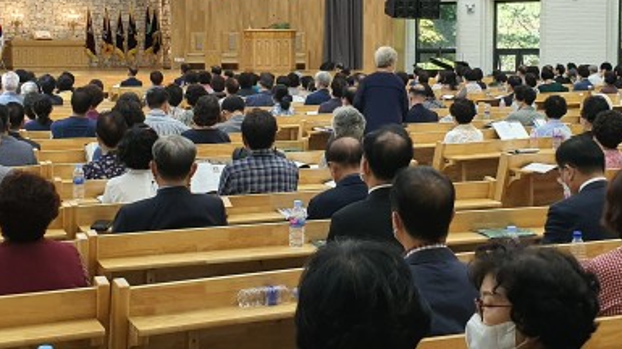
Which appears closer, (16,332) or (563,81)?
(16,332)

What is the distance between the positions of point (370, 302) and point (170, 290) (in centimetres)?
202

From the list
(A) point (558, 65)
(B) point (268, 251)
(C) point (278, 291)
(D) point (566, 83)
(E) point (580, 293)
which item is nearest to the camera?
(E) point (580, 293)

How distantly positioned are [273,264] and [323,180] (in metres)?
1.95

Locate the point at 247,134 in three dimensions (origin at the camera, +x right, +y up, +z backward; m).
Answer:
(-0.36, 0.23, -5.76)

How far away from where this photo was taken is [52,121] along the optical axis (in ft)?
30.0

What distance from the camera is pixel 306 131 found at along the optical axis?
954cm

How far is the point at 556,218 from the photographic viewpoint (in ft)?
14.5

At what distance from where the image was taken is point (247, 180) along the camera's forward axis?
5864 millimetres

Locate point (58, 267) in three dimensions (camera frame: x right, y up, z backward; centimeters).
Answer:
(-96, -35, -385)

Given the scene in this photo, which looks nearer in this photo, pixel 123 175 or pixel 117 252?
pixel 117 252

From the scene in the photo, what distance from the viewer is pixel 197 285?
374 cm

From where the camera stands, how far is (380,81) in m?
8.55

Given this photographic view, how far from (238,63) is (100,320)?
1851 cm

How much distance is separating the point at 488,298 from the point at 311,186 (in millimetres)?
4187

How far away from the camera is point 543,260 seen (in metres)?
2.14

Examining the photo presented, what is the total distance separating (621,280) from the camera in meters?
3.28

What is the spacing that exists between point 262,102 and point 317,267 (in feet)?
29.2

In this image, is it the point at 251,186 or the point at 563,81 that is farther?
the point at 563,81

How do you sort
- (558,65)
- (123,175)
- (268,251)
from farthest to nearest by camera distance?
1. (558,65)
2. (123,175)
3. (268,251)

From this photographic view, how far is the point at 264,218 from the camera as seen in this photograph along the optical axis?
215 inches

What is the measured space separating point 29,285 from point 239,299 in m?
0.79

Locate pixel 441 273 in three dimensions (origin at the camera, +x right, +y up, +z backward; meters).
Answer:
(0.41, -0.31, -3.14)
